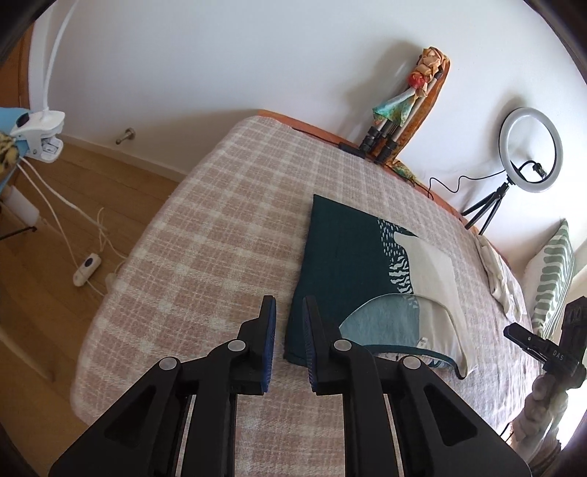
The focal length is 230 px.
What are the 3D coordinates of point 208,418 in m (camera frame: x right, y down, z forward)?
(-0.021, 0.045, 0.042)

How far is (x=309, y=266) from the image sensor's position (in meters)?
0.224

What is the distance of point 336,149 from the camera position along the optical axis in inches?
17.47

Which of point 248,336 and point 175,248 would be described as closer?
point 248,336

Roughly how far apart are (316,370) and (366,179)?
0.402m

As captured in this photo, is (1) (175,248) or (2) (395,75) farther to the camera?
(2) (395,75)

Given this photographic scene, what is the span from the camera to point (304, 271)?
222 mm

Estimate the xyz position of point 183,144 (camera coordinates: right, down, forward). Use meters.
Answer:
(-0.327, -0.304, 0.593)

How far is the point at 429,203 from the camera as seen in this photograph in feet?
1.555

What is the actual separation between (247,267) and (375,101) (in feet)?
1.558

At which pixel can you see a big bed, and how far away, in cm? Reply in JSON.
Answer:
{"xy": [206, 228], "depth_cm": 22.2}

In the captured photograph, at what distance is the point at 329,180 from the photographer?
0.352 meters

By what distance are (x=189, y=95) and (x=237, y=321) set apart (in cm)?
59.5

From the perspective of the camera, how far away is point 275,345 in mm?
175

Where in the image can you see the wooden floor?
(48, 257)

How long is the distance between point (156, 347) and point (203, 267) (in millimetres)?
85

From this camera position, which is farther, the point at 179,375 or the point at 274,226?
the point at 274,226

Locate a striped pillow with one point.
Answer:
[554, 279]

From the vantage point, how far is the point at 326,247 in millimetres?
248

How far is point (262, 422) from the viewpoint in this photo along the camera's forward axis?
13.1 centimetres
